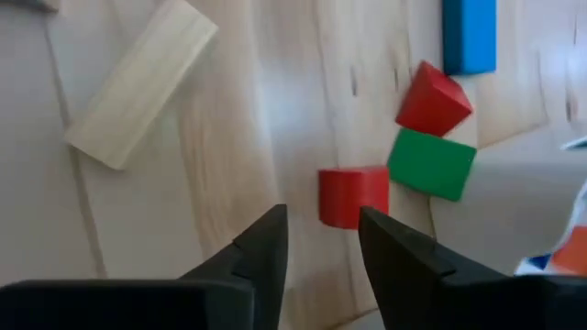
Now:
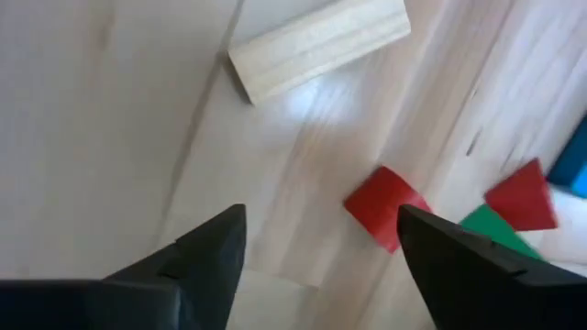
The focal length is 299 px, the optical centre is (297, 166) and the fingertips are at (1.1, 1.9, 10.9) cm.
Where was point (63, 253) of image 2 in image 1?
out of view
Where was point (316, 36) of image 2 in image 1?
[133, 80]
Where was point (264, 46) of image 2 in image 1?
[91, 116]
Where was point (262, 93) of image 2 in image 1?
[120, 154]
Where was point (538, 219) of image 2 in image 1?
[452, 115]
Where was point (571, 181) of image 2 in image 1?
[461, 64]
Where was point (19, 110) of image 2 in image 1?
out of view
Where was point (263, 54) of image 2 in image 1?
[96, 121]
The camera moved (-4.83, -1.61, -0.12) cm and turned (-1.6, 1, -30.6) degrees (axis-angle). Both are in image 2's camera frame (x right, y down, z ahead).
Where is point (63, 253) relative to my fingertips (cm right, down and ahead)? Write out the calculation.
In image 1: out of view, so can't triangulate
Estimated depth ≈ 13.3 cm
Right of the camera ≈ -10.6 cm
Down from the camera ≈ 3.9 cm
From the fingertips = (right, down, depth) − fingertips = (-10.6, 3.9, 13.3) − (1.1, 1.9, 10.9) = (-11.7, 2.0, 2.4) cm
Would closing now pinch that exact spot? no
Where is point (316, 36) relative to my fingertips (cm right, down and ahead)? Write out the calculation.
In image 1: (133, 80)
Lens distortion: small
With the camera's turn undone = (133, 80) rotated by (1.6, -1, 30.6) degrees = (195, -4)
Shift in x = 195 − 316 = -121 px
Pixels from centre = 195 − 297 = -102 px
Depth = (focal length × move right − pixels from centre × move ahead) ÷ shift = (299 × (-4.83) − (-102) × (-0.12)) ÷ (-121) = (-1444.17 − 12.24) ÷ (-121) = -1456.41 ÷ (-121) = 12.0 cm
Right of the camera = (x − centre x) × depth ÷ focal length = (316 − 297) × 12.0 ÷ 299 = 0.8 cm
Down from the camera = (y − centre y) × depth ÷ focal length = (36 − 166) × 12.0 ÷ 299 = -5.2 cm
From the fingertips = (right, down, depth) − fingertips = (0.8, -5.2, 12.0) − (1.1, 1.9, 10.9) = (-0.3, -7.1, 1.1) cm
Would closing now pinch that exact spot? no
